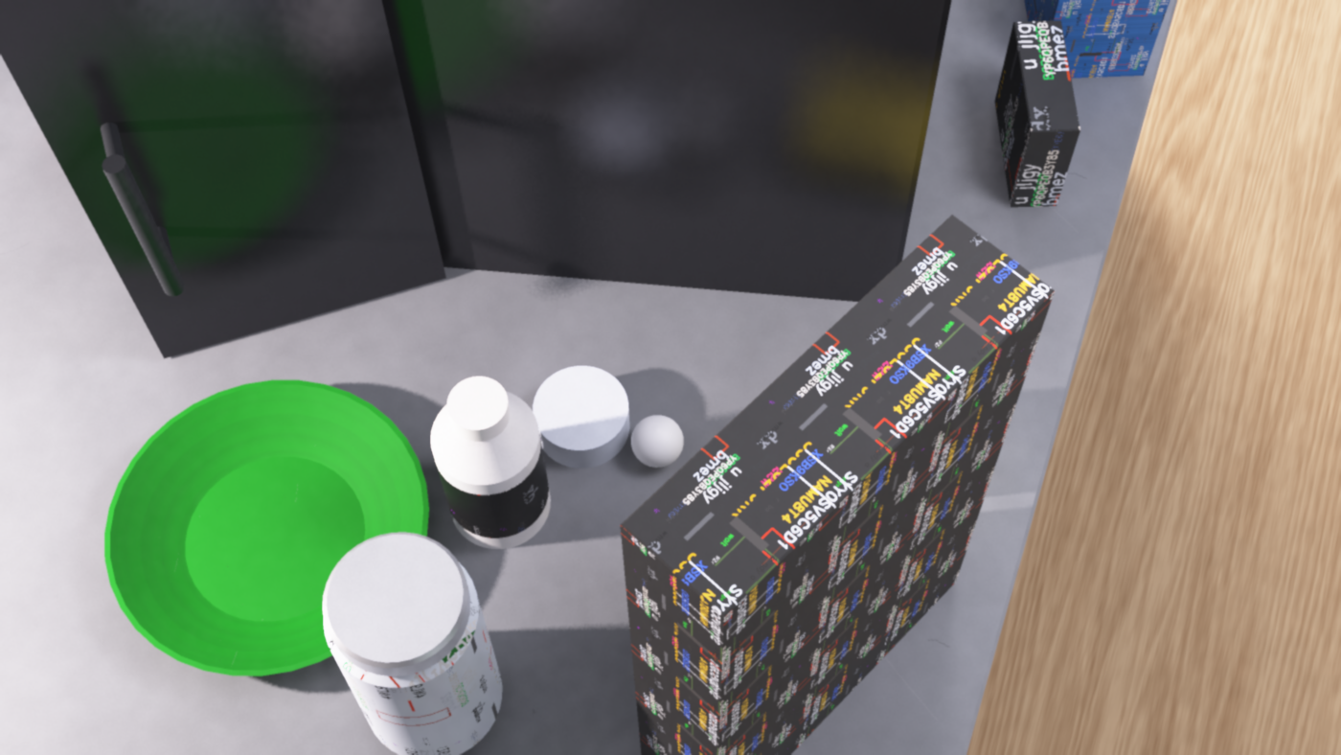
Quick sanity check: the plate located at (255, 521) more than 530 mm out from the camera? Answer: Yes.
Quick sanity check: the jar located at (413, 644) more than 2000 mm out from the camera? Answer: No.
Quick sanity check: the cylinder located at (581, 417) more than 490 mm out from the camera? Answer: Yes.
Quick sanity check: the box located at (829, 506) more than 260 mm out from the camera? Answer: Yes.
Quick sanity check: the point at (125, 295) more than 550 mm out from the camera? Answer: Yes.
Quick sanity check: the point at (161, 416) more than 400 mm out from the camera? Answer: Yes.
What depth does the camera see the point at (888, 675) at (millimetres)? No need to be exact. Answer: 927
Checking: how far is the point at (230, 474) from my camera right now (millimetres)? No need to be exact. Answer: 984
